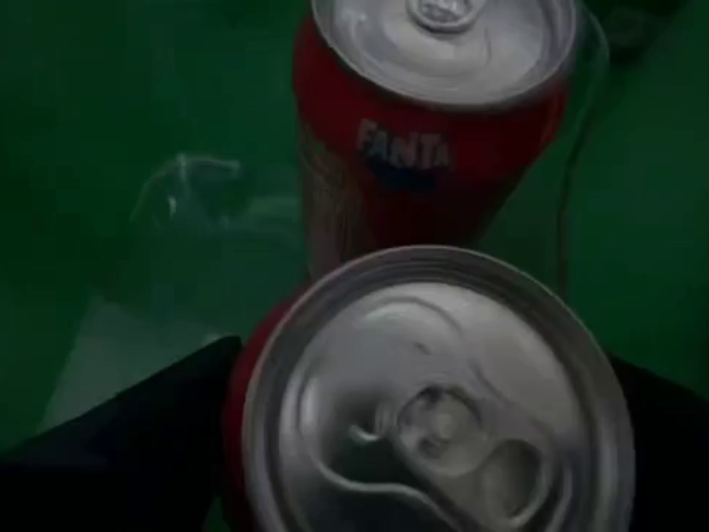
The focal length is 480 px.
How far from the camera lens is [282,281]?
0.681 feet

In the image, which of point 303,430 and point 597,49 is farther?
point 597,49

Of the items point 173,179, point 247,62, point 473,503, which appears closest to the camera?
point 473,503

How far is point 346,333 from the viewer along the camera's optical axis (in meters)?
0.076

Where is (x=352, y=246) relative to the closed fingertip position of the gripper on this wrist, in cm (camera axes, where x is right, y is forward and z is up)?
(-0.8, 2.2, 2.5)

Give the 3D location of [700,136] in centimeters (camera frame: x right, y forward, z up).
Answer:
(17.4, 24.5, 6.5)

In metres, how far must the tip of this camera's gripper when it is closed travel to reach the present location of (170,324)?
0.123

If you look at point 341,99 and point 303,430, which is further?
point 341,99

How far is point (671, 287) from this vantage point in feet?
0.701

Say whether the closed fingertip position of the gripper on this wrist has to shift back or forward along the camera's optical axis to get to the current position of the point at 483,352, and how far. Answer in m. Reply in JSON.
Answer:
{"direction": "back", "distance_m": 0.034}

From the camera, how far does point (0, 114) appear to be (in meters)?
0.235

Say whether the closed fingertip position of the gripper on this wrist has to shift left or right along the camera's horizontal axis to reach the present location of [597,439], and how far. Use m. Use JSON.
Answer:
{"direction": "right", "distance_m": 0.029}

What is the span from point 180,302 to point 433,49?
0.499ft

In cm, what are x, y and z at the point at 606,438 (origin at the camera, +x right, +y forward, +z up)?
(3.8, 7.4, -2.6)

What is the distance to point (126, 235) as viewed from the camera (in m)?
0.213

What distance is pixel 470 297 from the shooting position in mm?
79

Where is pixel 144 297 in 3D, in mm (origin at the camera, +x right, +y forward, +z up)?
(-90, 203, -14)

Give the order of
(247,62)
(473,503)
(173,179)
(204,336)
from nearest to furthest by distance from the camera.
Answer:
(473,503)
(204,336)
(173,179)
(247,62)

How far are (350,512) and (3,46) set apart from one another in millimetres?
303

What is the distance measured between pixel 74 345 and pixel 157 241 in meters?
0.055

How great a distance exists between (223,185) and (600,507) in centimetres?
19.7

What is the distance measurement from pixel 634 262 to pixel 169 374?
209 mm

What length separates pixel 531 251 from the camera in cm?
21.7

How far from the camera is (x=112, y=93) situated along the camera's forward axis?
242mm

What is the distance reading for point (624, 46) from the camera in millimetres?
261

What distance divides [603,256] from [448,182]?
151mm

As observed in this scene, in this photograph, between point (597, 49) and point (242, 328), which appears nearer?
point (242, 328)
